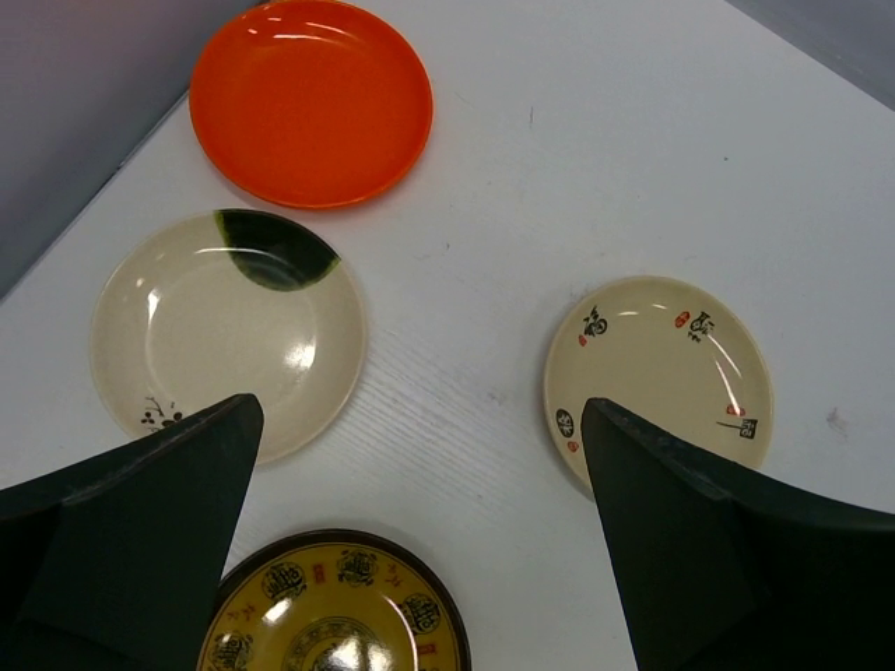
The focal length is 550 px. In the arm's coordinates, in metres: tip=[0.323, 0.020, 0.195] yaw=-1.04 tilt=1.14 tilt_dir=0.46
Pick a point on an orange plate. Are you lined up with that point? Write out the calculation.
Orange plate: at (312, 94)
Going straight down, the gripper lands at: (382, 447)
Offset right in the image ≈ -0.055 m
Offset up in the image ≈ 0.227 m
Image right, in the arm's axes = (cos(yaw), sin(yaw)) = (cos(-1.04), sin(-1.04)) = (0.506, -0.862)
Image up, in the arm's axes = (-sin(yaw), cos(yaw)) = (0.862, 0.506)
Move = offset right × image right + offset up × image up = -0.055 × (0.506, -0.862) + 0.227 × (0.862, 0.506) = (0.168, 0.162) m
Target = tip + move = (0.323, 0.020) + (0.168, 0.162) = (0.491, 0.182) m
Length of the move = √(0.168² + 0.162²) = 0.233 m
Lined up (within 0.02 m)? 0.233 ≥ 0.02, so no
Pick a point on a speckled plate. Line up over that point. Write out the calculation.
Speckled plate: at (337, 600)
Going straight down, the gripper lands at: (382, 447)
Offset right in the image ≈ -0.022 m
Offset up in the image ≈ -0.082 m
Image right, in the arm's axes = (cos(yaw), sin(yaw)) = (cos(-1.04), sin(-1.04)) = (0.506, -0.862)
Image up, in the arm's axes = (-sin(yaw), cos(yaw)) = (0.862, 0.506)
Move = offset right × image right + offset up × image up = -0.022 × (0.506, -0.862) + (-0.082) × (0.862, 0.506) = (-0.082, -0.023) m
Target = tip + move = (0.323, 0.020) + (-0.082, -0.023) = (0.241, -0.003) m
Length of the move = √((-0.082)² + (-0.023)²) = 0.085 m
Already lined up (within 0.02 m)? 0.085 ≥ 0.02, so no
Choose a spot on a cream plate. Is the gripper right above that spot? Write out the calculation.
Cream plate: at (234, 301)
Going straight down, the gripper lands at: (382, 447)
Offset right in the image ≈ -0.091 m
Offset up in the image ≈ 0.084 m
Image right, in the arm's axes = (cos(yaw), sin(yaw)) = (cos(-1.04), sin(-1.04)) = (0.506, -0.862)
Image up, in the arm's axes = (-sin(yaw), cos(yaw)) = (0.862, 0.506)
Move = offset right × image right + offset up × image up = -0.091 × (0.506, -0.862) + 0.084 × (0.862, 0.506) = (0.026, 0.121) m
Target = tip + move = (0.323, 0.020) + (0.026, 0.121) = (0.349, 0.141) m
Length of the move = √(0.026² + 0.121²) = 0.124 m
Lined up (within 0.02 m)? 0.124 ≥ 0.02, so no
